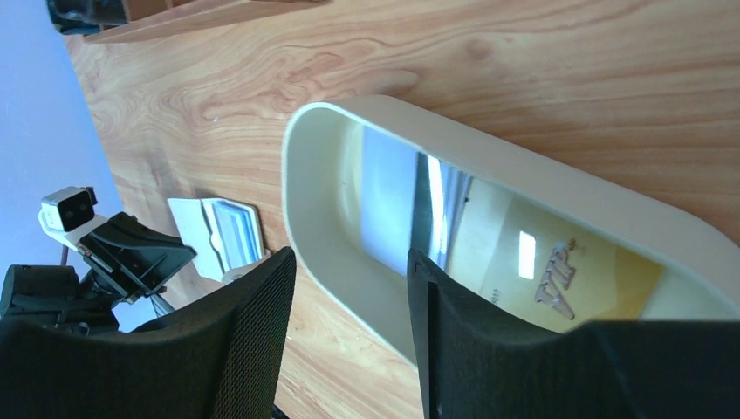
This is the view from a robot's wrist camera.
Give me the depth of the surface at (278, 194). 0.297 metres
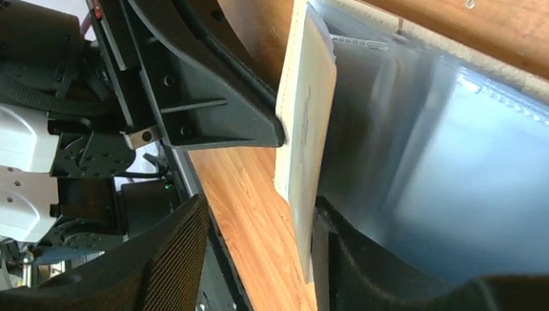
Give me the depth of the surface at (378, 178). 0.152 metres
